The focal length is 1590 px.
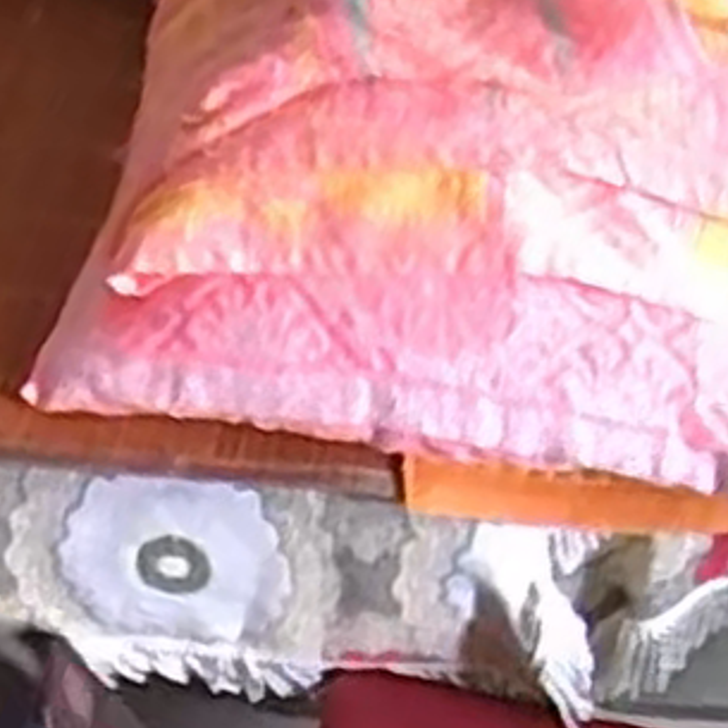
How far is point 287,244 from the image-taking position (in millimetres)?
777

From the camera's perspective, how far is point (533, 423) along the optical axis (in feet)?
2.499

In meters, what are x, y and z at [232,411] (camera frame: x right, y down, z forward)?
(-0.065, 0.023, 0.798)

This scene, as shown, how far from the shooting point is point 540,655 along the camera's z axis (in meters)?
0.852

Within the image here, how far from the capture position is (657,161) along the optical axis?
763 millimetres

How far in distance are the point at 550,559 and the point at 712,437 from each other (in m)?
0.146

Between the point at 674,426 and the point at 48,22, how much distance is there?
1.738 feet

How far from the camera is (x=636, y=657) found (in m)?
0.887

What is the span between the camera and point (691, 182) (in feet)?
2.504

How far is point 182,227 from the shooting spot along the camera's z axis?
2.554 ft

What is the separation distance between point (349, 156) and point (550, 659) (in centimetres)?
29.1

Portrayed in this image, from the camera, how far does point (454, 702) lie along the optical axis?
0.899 meters

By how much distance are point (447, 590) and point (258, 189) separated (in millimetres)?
237

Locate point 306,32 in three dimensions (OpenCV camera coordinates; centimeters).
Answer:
(-2.8, -16.4, 77.7)

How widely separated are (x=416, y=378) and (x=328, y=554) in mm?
124

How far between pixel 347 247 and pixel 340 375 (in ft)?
0.207

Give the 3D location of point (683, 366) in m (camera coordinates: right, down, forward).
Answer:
(0.153, 0.001, 0.758)

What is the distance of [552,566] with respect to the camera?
862 mm
